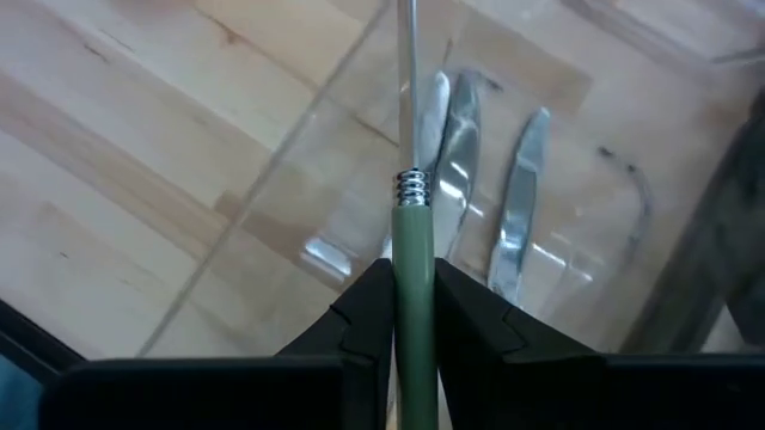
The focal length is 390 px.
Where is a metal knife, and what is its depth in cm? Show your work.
Position in the image: (508, 252)
Edges: (504, 203), (534, 207)
Size in pixels = sqrt((534 - 504)^2 + (207 - 203)^2) = 30 px
True size: about 1.6 cm
Distance = focal length * true size / size in pixels = 390 * 1.6 / 30 = 20.8 cm
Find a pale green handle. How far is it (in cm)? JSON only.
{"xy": [412, 216], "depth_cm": 9.3}
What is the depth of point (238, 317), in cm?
20.2
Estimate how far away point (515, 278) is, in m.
0.207
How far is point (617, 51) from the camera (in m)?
0.222
